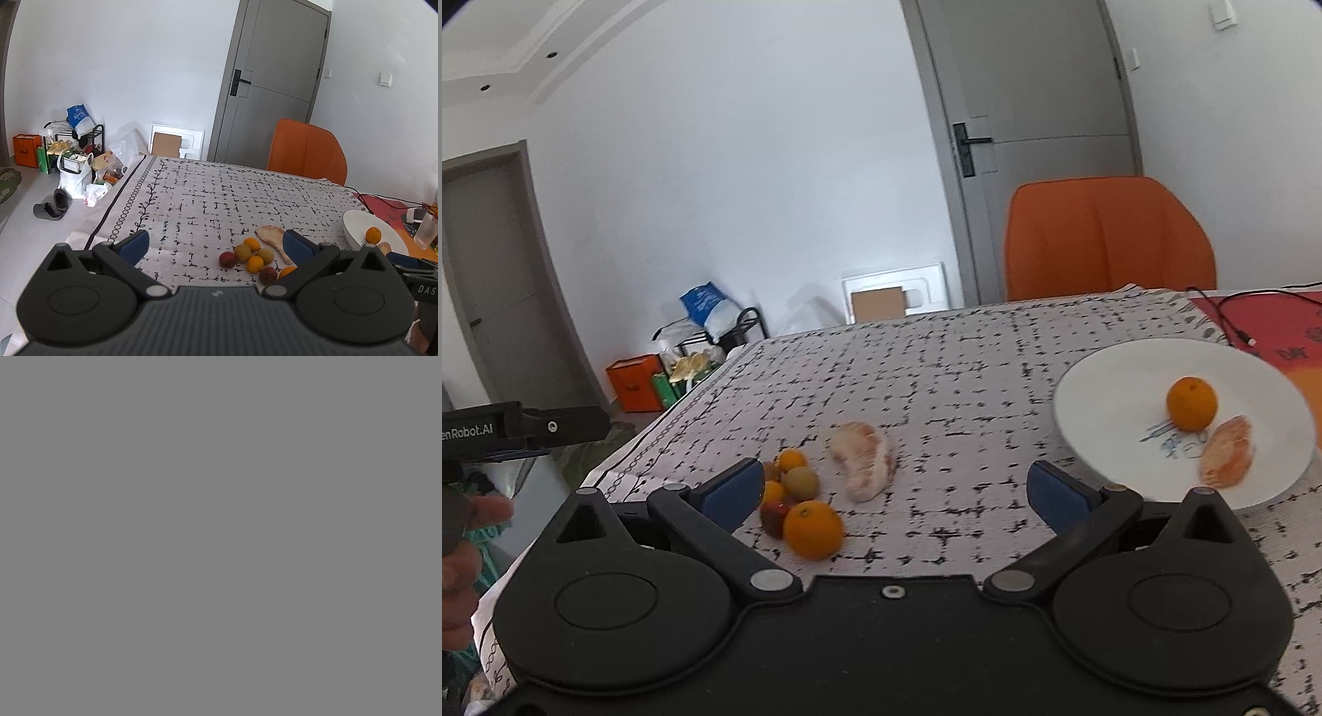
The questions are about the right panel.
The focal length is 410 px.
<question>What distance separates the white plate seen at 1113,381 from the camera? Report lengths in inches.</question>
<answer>12.1 inches</answer>
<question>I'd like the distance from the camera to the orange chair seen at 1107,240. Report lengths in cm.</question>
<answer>75.6 centimeters</answer>
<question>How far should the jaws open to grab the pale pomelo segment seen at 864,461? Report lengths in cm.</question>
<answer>4.4 centimeters</answer>
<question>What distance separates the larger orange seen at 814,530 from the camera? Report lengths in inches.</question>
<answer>9.2 inches</answer>
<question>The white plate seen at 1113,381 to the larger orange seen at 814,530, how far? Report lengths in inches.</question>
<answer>10.1 inches</answer>
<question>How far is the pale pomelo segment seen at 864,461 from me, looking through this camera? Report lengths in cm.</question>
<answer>30.6 centimeters</answer>
